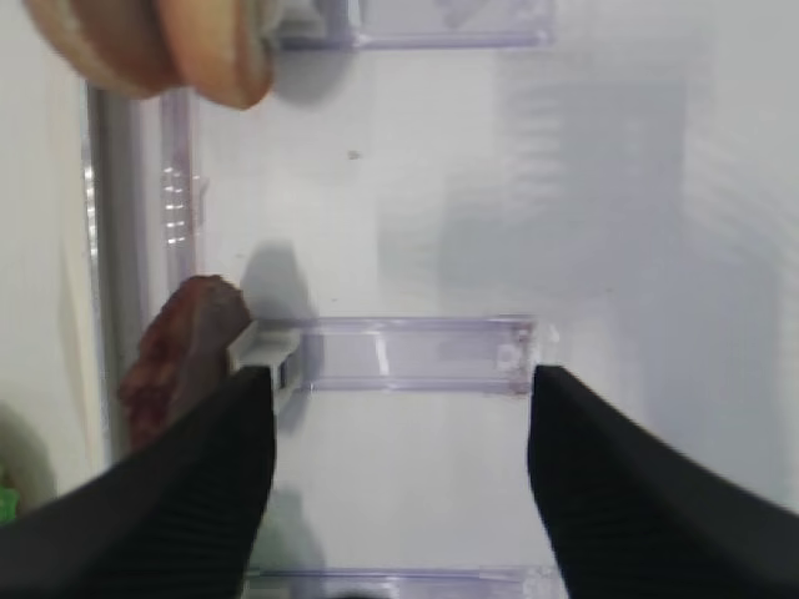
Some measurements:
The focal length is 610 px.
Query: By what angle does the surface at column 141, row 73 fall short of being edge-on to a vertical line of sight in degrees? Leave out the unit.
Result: 15
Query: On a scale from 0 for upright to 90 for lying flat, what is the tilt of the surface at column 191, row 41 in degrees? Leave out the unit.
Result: 52
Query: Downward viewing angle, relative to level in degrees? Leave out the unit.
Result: 76
